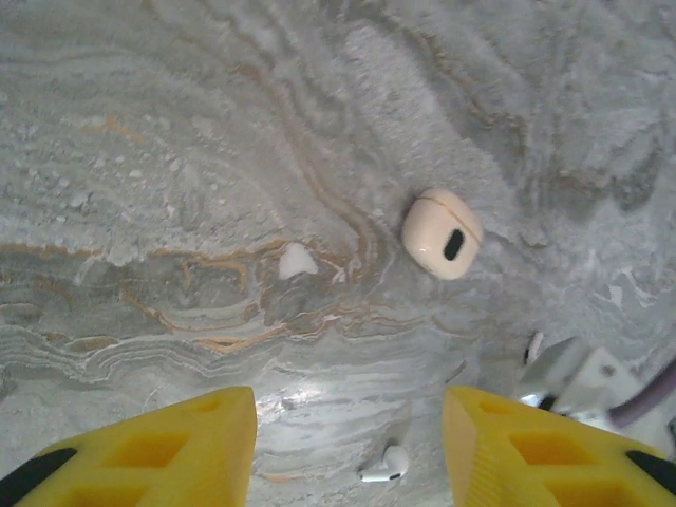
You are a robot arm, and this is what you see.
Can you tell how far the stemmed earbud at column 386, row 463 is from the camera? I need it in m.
Along the camera's viewing axis, the stemmed earbud at column 386, row 463 is 0.253 m out.
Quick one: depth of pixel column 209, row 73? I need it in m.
Pixel column 209, row 73 is at a depth of 0.177 m.
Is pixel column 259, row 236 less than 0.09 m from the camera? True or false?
False.
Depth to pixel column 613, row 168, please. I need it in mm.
The estimated depth of pixel column 613, row 168 from the camera is 395 mm.
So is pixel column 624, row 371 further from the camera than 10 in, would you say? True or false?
False.
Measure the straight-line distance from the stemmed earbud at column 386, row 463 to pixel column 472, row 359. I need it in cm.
The 3D distance between the stemmed earbud at column 386, row 463 and pixel column 472, row 359 comes to 9.7 cm.
